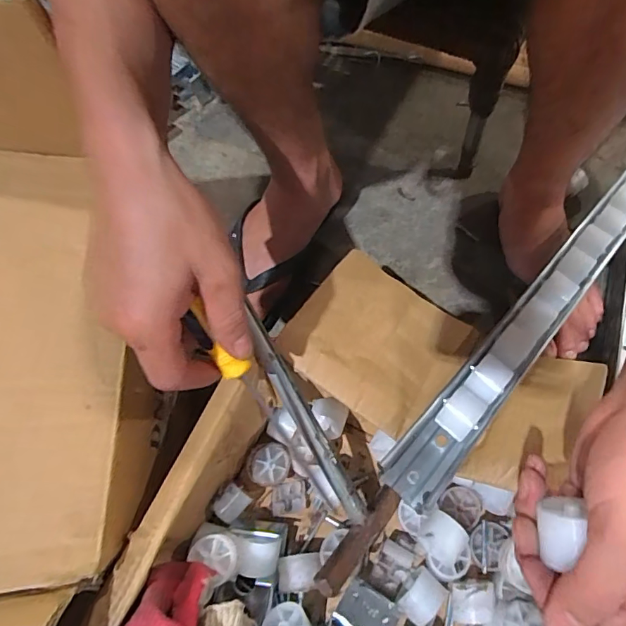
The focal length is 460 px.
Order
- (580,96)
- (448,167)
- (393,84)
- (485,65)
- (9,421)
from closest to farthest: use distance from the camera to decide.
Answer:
(580,96) < (9,421) < (485,65) < (448,167) < (393,84)

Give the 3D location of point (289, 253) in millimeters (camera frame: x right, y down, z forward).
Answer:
(-19, -64, 494)

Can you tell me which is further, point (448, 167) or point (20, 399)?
point (448, 167)

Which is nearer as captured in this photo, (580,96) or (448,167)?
(580,96)

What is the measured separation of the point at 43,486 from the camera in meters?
0.325

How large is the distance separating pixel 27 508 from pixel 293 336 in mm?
195

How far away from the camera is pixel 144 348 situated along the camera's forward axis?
26.3 cm

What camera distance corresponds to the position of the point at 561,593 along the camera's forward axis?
20.0 centimetres

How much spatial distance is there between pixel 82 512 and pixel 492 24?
518 mm

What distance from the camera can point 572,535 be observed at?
0.212 m

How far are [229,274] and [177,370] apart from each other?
0.204 feet

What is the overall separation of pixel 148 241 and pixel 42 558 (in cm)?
20.2

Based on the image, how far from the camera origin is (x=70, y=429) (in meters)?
0.340

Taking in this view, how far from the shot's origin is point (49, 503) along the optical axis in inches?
12.63

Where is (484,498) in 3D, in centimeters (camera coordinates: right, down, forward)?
(15.2, 15.9, 38.8)

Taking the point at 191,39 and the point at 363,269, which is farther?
the point at 363,269

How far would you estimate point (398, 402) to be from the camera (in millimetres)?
372

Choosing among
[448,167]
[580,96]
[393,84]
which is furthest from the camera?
[393,84]

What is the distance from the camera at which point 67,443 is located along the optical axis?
336 millimetres

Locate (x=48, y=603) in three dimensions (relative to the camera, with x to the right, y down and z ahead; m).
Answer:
(-0.142, 0.160, 0.294)

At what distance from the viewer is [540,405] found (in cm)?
35.2

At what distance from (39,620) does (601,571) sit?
289 mm

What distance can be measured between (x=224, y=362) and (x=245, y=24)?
213mm
